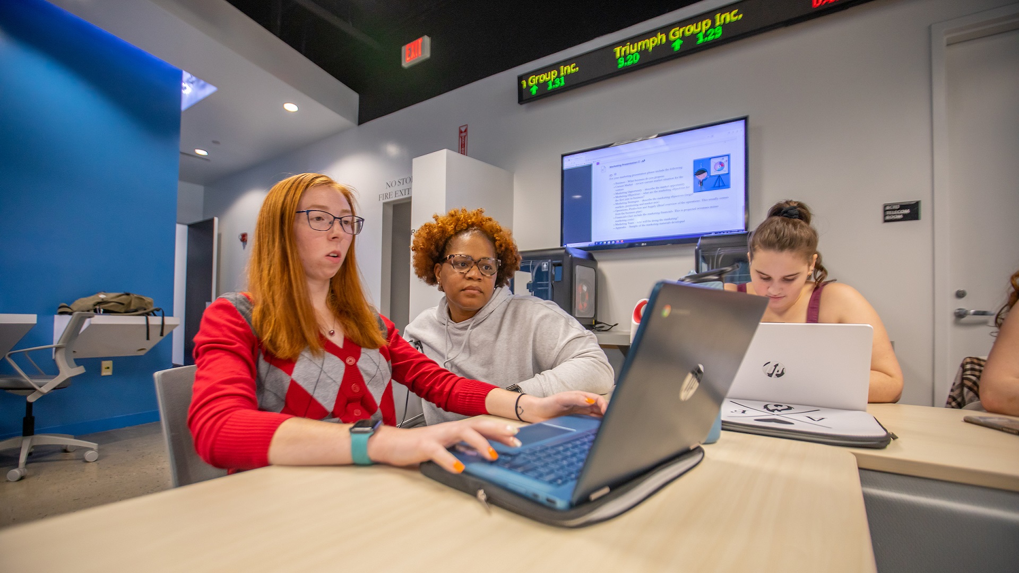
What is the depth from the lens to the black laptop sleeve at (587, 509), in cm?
51.8
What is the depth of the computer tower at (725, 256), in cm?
236.5
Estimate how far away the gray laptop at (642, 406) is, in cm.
52.3
